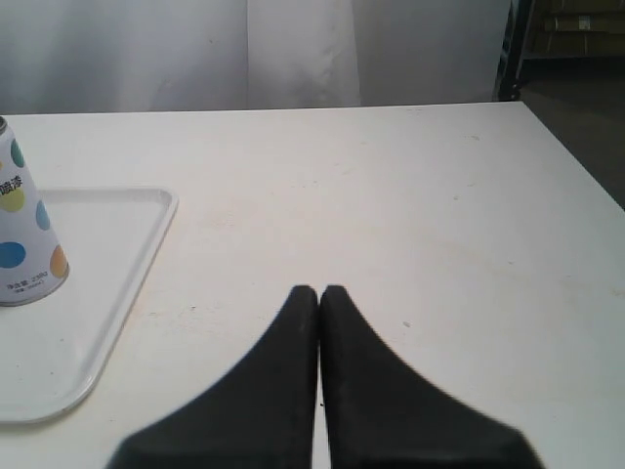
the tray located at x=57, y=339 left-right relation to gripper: left
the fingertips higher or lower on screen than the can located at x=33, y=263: lower
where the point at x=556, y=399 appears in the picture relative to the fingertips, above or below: below
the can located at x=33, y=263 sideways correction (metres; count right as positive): -0.206
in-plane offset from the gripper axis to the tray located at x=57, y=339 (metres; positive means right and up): (-0.179, -0.129)
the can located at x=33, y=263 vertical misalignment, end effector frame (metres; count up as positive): -0.087
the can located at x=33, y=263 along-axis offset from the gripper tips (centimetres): 22.7
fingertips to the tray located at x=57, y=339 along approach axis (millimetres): 192
